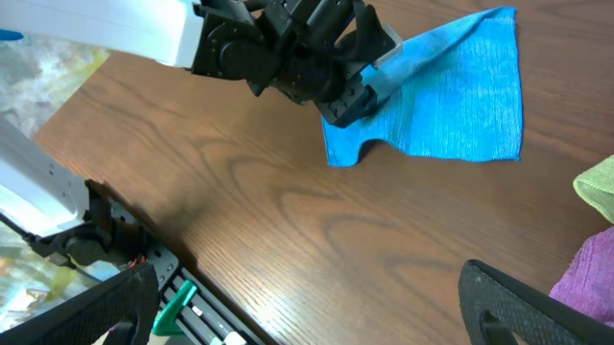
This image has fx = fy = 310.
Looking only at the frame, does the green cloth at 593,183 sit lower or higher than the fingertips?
higher
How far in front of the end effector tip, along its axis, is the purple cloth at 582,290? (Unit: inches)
6 inches
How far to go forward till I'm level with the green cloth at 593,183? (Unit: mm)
230 millimetres
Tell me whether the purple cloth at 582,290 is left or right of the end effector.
right
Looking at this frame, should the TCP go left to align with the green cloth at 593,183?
no
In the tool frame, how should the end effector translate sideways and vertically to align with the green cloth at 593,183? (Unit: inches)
right 12 inches and down 3 inches
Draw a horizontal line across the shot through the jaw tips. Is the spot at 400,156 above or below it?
above
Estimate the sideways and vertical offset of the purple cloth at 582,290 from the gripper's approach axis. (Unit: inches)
right 11 inches and down 6 inches
